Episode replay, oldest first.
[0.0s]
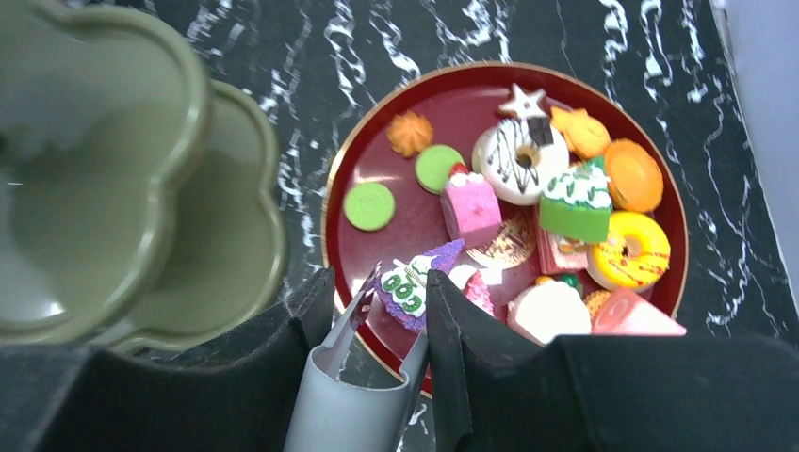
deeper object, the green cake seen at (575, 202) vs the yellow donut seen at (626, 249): yellow donut
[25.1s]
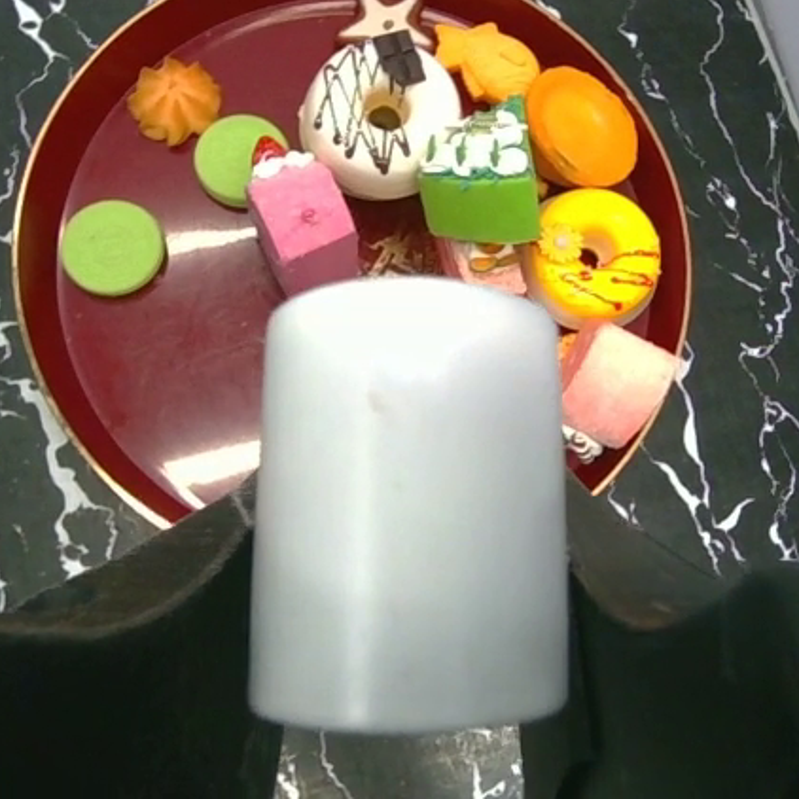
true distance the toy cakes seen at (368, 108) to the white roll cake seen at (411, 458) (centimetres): 28.6
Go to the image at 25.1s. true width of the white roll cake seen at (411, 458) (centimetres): 3.7
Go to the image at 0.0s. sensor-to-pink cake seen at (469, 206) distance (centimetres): 30.4
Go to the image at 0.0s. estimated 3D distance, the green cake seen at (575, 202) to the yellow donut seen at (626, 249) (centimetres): 8.9
